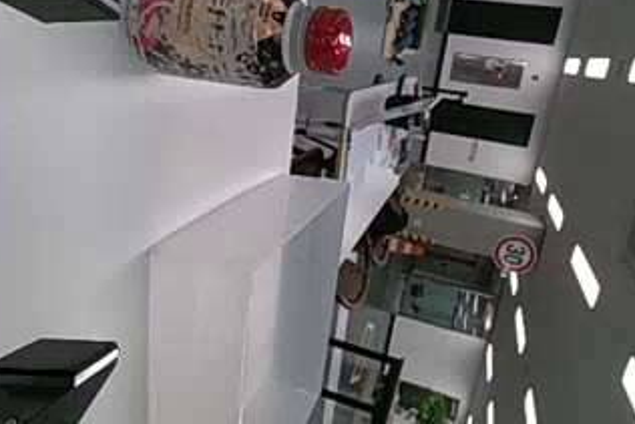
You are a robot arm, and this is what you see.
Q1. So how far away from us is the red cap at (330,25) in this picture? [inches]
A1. 9.4 inches

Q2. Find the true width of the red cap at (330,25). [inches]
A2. 1.1 inches

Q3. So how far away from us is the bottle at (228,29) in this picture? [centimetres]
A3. 23.5 centimetres

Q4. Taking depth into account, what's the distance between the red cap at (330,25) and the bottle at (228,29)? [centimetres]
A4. 5.6 centimetres

